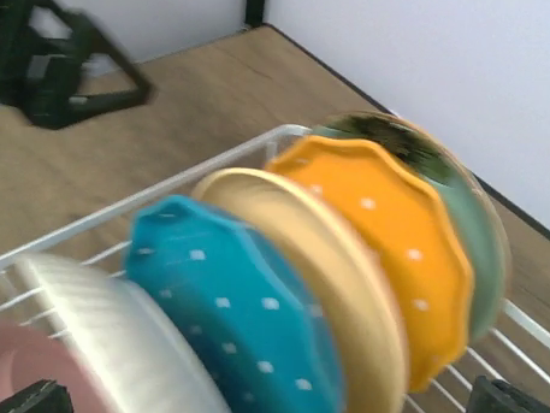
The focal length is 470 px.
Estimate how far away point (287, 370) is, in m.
0.254
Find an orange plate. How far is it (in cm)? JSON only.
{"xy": [400, 214], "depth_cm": 29.4}
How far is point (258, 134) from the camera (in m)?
0.586
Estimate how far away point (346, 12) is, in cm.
65.7
